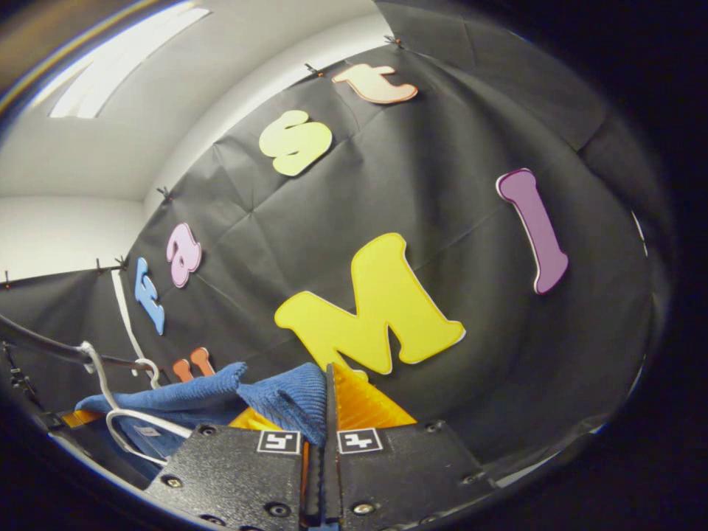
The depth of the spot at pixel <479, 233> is 41.9cm.
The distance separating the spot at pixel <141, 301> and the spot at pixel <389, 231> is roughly 104.4cm.
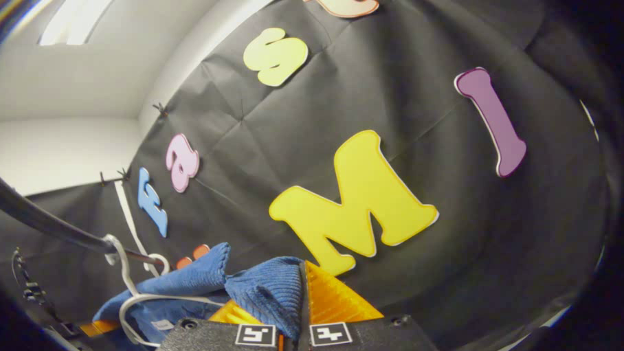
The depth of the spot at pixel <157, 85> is 139.3cm.
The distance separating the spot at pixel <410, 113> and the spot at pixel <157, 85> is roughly 193.7cm.
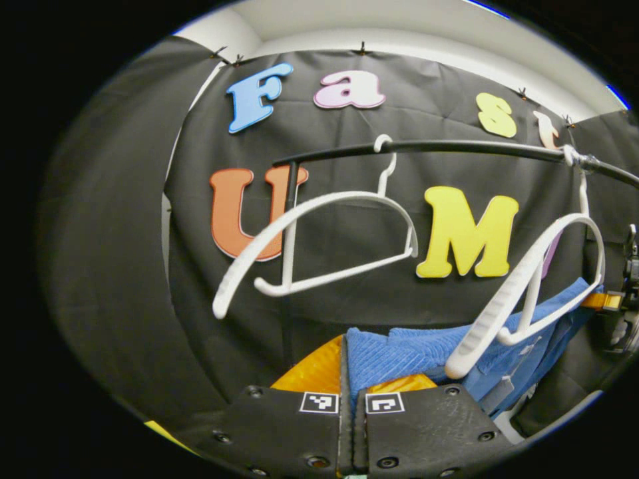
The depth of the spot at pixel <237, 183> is 55.7cm.
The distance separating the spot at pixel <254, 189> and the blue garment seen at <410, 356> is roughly 57.4cm.
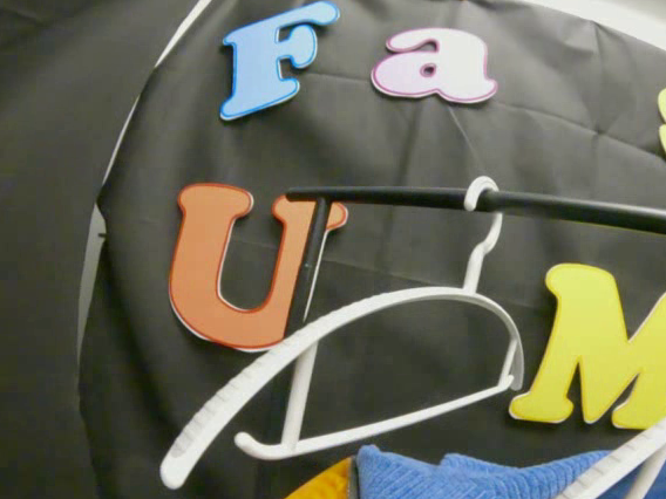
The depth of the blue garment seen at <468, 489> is 8.7cm.
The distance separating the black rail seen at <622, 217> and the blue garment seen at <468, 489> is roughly 17.8cm.
